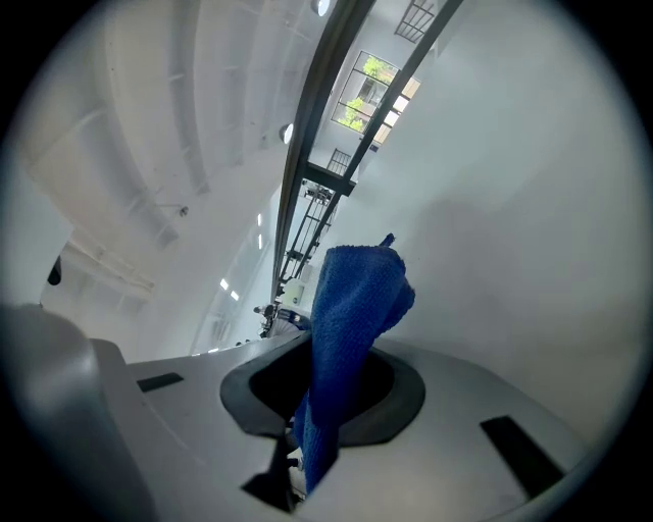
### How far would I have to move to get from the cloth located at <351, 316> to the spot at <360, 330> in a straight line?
0.9cm.

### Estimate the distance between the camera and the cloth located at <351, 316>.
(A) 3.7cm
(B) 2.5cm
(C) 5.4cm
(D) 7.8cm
D

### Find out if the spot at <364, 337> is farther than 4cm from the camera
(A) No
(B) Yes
B

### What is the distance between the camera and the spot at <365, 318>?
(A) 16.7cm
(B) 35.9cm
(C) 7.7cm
C

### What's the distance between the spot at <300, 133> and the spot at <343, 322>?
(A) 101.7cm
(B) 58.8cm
B

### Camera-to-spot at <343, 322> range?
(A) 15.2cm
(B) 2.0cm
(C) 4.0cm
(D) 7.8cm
D

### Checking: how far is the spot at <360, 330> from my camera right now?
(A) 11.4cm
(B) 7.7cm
B

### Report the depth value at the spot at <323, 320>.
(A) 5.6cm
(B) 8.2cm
B

